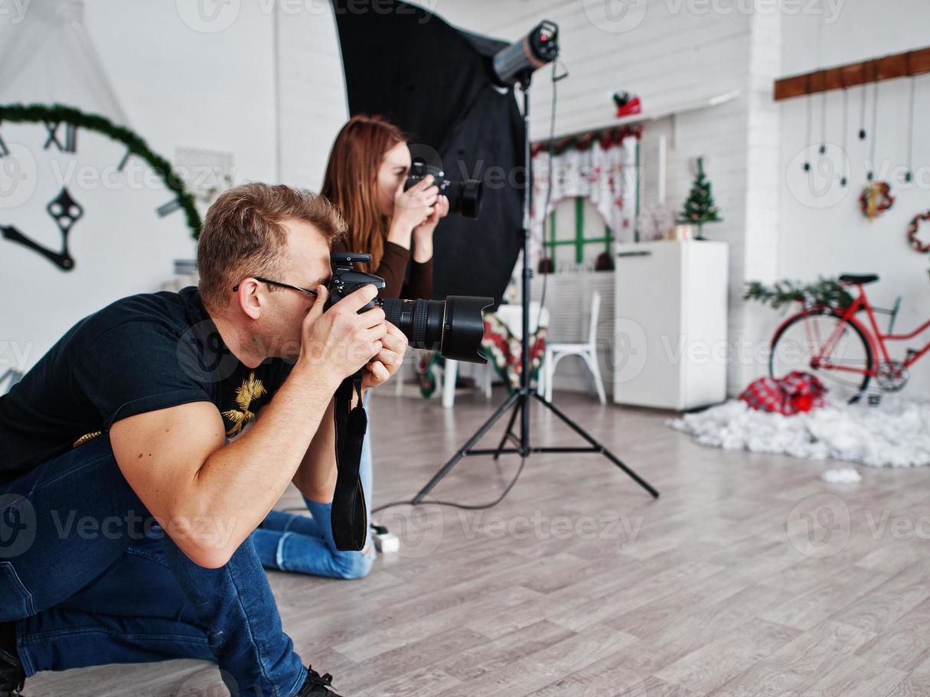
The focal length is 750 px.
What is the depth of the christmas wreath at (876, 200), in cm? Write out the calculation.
Endpoints: (876, 180), (876, 218)
Real span ~ 20.1 cm
Span in pixels = 218 - 180 = 38 px
Distance from the camera = focal length * real span / span in pixels = 750 * 20.1 / 38 = 396.7 cm
